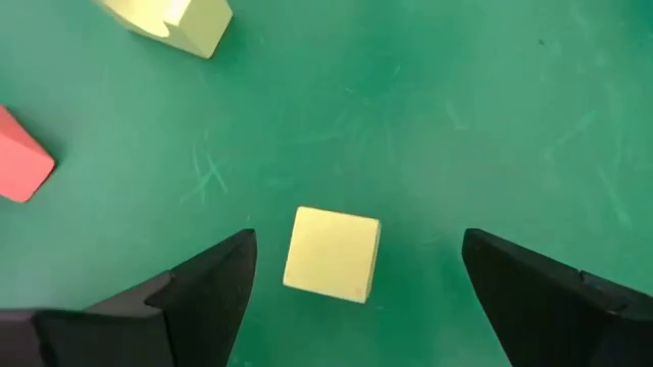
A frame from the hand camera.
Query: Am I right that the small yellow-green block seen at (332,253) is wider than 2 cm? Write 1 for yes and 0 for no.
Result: 1
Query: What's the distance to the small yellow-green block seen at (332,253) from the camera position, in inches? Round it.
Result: 5 in
